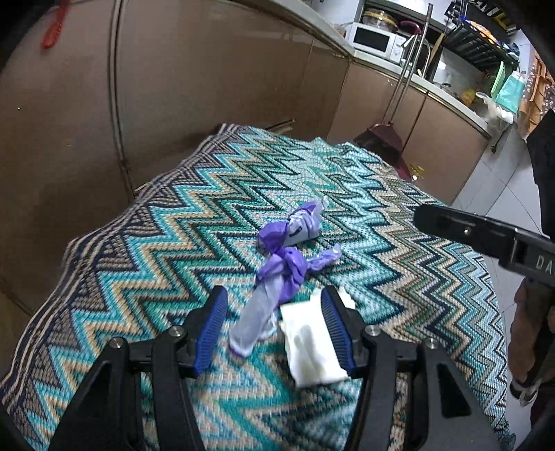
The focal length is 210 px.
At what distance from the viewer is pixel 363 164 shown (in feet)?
1.16

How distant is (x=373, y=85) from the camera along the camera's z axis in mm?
859

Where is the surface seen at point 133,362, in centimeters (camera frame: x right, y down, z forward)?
(-5.7, 5.2, 6.0)

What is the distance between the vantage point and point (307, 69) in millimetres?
526

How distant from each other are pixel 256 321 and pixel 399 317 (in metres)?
0.14

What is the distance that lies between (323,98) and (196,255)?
0.90 metres

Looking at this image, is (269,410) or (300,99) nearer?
(269,410)

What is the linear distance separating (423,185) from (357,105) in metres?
0.61

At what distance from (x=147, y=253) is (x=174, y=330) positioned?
0.12 metres

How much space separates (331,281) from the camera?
18.6 cm

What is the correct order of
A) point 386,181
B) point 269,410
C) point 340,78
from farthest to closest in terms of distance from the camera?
point 340,78, point 386,181, point 269,410

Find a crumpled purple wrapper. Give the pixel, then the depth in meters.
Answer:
(301,226), 0.186 meters

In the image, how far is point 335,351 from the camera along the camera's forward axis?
8.3cm

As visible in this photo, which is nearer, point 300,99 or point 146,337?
point 146,337

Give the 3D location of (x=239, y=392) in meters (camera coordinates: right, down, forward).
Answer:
(-0.023, 0.105, 0.111)

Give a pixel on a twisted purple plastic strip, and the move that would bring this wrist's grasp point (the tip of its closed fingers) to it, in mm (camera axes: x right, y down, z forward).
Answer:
(273,288), offset (-1, 4, 18)

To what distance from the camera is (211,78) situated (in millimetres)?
276

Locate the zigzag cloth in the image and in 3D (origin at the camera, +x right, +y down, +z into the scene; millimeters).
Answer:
[398, 250], at (154, 21, 233)

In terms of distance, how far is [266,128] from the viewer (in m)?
0.54

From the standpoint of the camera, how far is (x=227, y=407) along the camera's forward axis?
0.335 feet

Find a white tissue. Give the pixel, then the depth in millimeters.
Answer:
(310, 343), 124 millimeters
